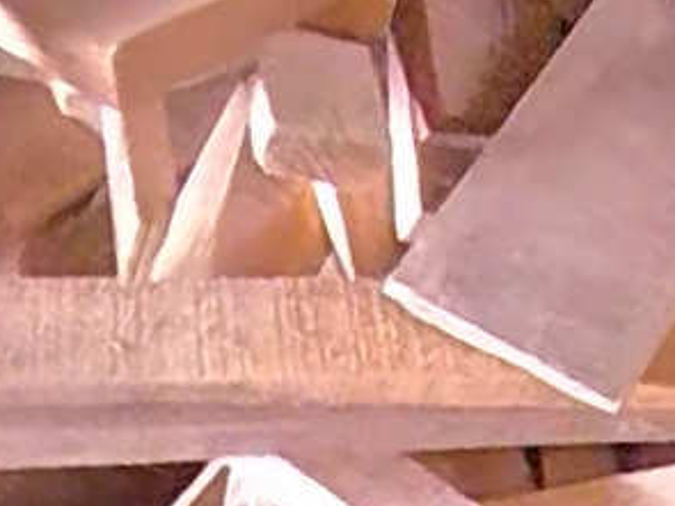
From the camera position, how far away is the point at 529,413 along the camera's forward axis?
1162mm

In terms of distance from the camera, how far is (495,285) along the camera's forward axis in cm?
115.0

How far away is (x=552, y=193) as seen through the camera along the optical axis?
1.198 metres

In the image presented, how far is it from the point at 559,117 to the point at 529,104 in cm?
3.0

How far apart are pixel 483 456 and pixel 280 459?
0.188 m

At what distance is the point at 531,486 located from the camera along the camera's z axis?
120.4 centimetres

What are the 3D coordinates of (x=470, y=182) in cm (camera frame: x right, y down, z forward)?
(11.2, -6.0, 118.2)

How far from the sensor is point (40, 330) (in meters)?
1.123

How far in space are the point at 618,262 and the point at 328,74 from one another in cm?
29.3

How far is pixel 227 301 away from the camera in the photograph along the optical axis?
1168mm

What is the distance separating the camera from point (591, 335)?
114.3 centimetres

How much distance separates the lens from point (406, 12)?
126.3 cm

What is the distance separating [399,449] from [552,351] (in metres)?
0.148

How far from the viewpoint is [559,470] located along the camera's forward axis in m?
1.199

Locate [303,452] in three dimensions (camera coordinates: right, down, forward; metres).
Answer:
(-0.024, 0.155, 1.118)

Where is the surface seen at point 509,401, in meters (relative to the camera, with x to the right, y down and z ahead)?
(0.142, 0.123, 1.151)

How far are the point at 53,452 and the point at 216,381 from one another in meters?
0.125
